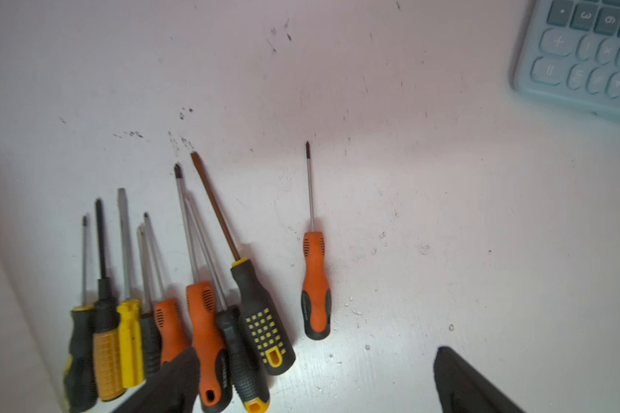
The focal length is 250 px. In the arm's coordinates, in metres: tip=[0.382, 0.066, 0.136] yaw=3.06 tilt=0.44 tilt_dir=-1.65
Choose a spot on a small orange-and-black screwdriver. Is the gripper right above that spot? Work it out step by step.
Small orange-and-black screwdriver: pixel (315, 290)
Going straight down, the gripper lands at: (323, 283)
Offset right in the picture ≈ -0.006 m
Offset up in the picture ≈ -0.004 m
Picture right, in the arm's axes = (cos(yaw), sin(yaw)) = (cos(3.06), sin(3.06)) = (-0.997, 0.082)
Picture up, in the arm's axes = (-sin(yaw), cos(yaw)) = (-0.082, -0.997)
Move = offset right · picture right + offset up · picture up = -0.006 · (-0.997, 0.082) + (-0.004) · (-0.082, -0.997) = (0.006, 0.003) m
New position = tip + move = (0.382, 0.066) + (0.006, 0.003) = (0.388, 0.069) m
Distance to move = √(0.006² + 0.003²) = 0.007 m
Lined up (within 0.02 m)? 0.007 < 0.02, so yes
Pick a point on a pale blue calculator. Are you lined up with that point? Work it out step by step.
Pale blue calculator: pixel (607, 57)
Going straight down, the gripper lands at: (323, 283)
Offset right in the picture ≈ 0.218 m
Offset up in the picture ≈ 0.167 m
Picture right, in the arm's axes = (cos(yaw), sin(yaw)) = (cos(3.06), sin(3.06)) = (-0.997, 0.082)
Picture up, in the arm's axes = (-sin(yaw), cos(yaw)) = (-0.082, -0.997)
Move = offset right · picture right + offset up · picture up = 0.218 · (-0.997, 0.082) + 0.167 · (-0.082, -0.997) = (-0.231, -0.149) m
New position = tip + move = (0.382, 0.066) + (-0.231, -0.149) = (0.151, -0.083) m
Distance to move = √((-0.231)² + (-0.149)²) = 0.275 m
Lined up (within 0.02 m)? 0.275 ≥ 0.02, so no
